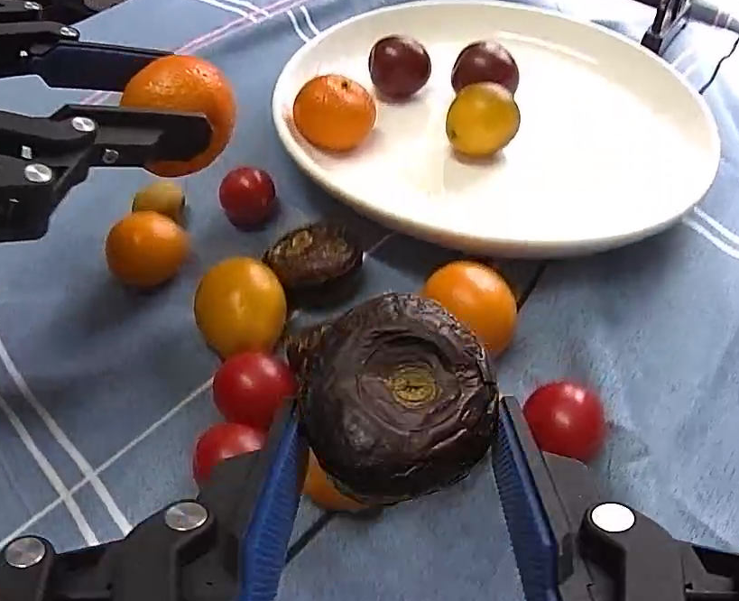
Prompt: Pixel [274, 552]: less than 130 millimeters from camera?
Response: yes

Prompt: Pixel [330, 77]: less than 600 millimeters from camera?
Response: yes

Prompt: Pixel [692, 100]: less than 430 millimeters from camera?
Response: yes

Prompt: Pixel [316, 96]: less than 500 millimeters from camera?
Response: yes

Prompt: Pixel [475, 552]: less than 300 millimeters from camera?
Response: yes

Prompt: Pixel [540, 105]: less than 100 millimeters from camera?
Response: no

